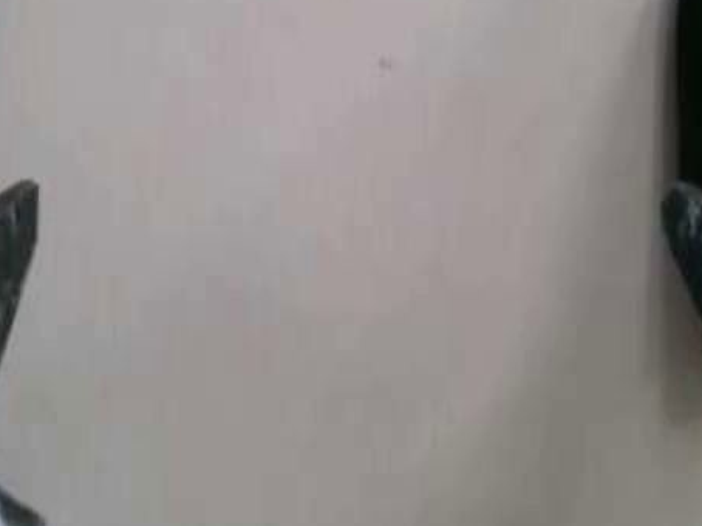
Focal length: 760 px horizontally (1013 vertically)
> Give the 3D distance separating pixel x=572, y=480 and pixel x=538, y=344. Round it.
approx. 7 cm
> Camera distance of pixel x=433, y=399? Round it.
approx. 50 cm
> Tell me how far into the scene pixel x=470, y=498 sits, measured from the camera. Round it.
approx. 51 cm
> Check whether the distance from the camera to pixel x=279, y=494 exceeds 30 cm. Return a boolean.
true
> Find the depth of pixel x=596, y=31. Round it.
approx. 46 cm
